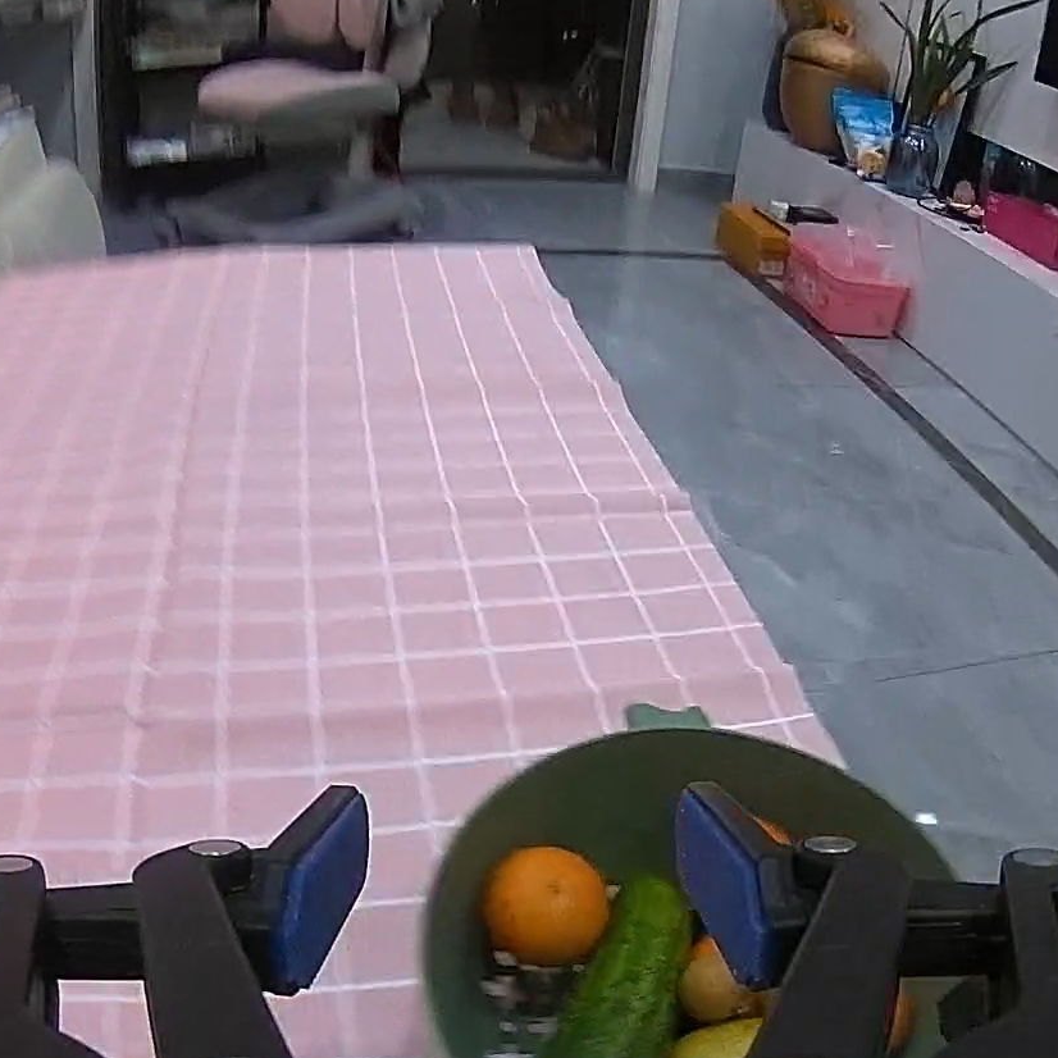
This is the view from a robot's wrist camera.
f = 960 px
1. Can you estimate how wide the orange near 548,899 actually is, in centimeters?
about 4.5 cm
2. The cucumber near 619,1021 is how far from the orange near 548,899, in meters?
about 0.054 m
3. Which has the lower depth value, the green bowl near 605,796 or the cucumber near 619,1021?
the cucumber
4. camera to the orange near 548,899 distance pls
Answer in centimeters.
about 31.7 cm
